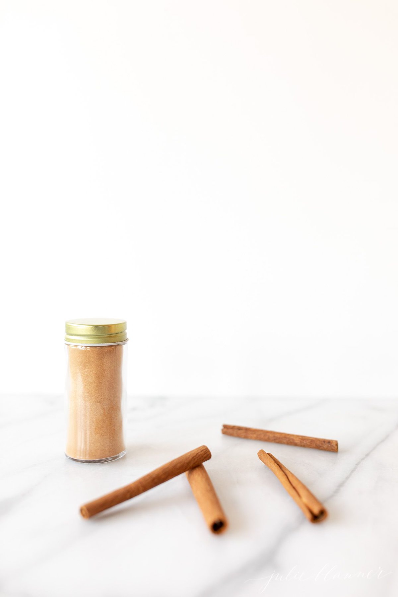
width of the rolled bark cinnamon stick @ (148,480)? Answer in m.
Looks like 0.009 meters.
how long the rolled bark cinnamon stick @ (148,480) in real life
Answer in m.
0.093 meters end to end.
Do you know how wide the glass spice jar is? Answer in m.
Approximately 0.043 meters.
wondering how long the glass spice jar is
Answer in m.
close to 0.105 meters
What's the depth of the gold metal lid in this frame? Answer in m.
That's 0.461 meters.
